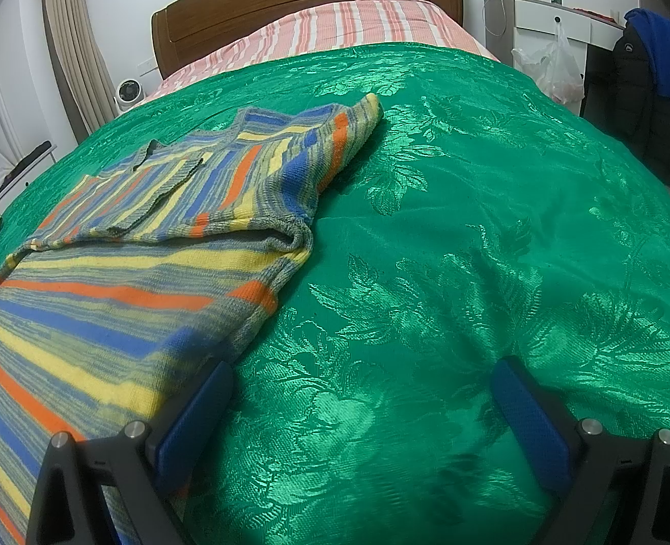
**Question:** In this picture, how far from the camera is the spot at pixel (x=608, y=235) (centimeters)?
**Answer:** 10.3 cm

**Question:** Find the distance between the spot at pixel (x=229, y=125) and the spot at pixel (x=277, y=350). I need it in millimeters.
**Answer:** 304 mm

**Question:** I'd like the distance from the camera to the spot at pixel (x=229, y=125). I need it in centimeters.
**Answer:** 31.6 cm

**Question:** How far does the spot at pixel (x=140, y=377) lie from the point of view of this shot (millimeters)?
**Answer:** 87 mm

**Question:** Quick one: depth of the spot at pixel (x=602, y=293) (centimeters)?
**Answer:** 8.6 cm

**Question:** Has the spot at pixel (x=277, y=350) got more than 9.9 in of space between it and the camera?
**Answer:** no

